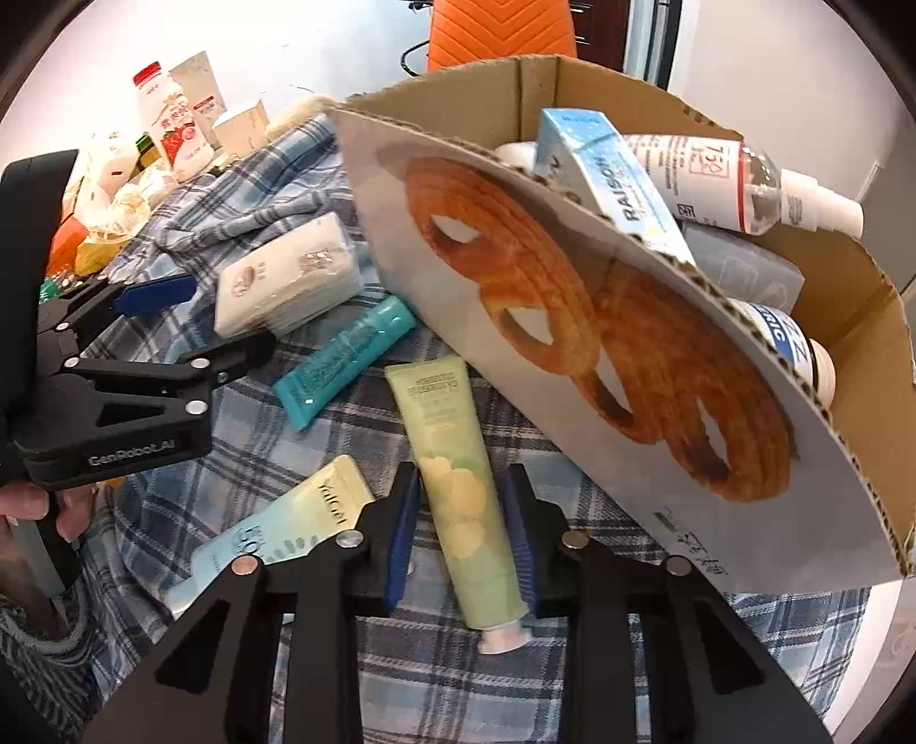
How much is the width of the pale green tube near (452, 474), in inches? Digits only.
0.9

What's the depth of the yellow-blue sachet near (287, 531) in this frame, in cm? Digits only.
11.1

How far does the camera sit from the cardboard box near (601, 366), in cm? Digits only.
7.4

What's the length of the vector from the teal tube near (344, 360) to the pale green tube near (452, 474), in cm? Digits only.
6.6

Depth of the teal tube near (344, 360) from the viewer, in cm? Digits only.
14.1

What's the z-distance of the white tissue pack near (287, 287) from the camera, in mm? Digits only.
142

